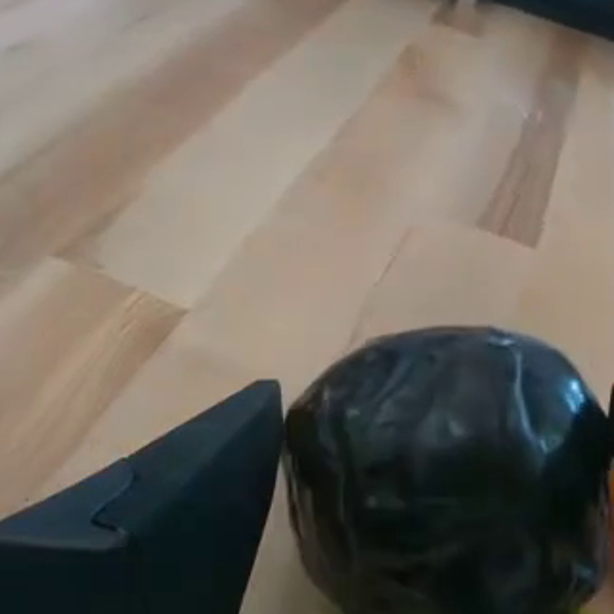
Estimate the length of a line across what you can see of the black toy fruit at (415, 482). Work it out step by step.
Actual size ≈ 5.3 cm
Opposite edges: (285, 482), (609, 482)
Size in the image = 609 - 285 = 324 px
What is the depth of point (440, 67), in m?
0.304
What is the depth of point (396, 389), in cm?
9.8
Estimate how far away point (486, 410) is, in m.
0.094
